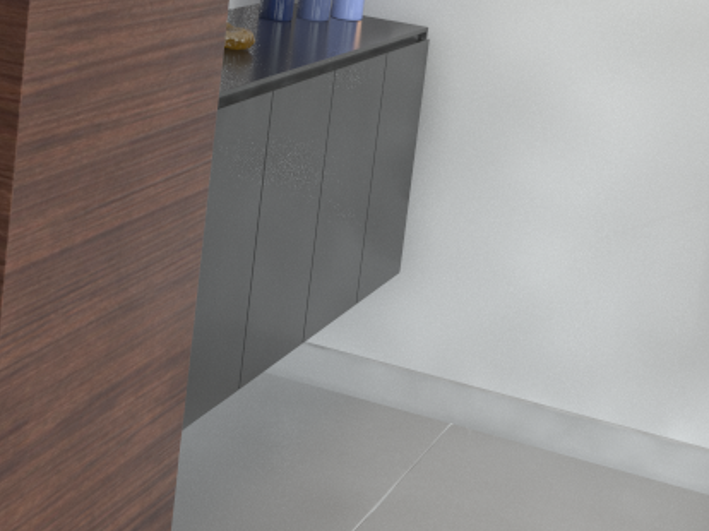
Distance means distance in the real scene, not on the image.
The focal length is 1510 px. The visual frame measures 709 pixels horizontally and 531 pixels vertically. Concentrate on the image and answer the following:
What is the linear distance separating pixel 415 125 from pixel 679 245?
64 cm

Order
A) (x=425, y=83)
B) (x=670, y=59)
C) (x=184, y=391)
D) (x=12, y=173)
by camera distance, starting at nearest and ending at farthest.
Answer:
(x=12, y=173), (x=184, y=391), (x=670, y=59), (x=425, y=83)

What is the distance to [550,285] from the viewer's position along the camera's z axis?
3.49 metres

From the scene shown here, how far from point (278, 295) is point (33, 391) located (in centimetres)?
89

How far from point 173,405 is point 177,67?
58cm

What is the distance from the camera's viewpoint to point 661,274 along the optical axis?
3.39 metres

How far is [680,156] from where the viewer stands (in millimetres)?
3307

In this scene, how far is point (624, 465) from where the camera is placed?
3526mm

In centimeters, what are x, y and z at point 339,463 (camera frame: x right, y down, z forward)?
(-3, 42, 339)

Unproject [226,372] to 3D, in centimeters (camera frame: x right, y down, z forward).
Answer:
(-23, 18, 277)

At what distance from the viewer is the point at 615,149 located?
3.36 metres

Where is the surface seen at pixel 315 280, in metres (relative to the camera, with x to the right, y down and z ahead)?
(-0.08, 0.03, 3.09)

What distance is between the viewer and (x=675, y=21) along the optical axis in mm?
3235

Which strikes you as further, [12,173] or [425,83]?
[425,83]

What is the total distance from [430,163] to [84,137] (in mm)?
1593

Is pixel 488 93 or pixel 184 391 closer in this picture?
pixel 184 391

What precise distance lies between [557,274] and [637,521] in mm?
551

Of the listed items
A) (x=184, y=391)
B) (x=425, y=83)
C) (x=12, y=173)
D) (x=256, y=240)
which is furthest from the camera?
(x=425, y=83)

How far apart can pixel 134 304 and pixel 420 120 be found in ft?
4.50

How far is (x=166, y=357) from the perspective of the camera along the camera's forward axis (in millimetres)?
2436

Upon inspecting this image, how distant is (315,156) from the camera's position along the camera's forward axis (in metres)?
2.93

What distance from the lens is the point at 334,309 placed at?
3229mm
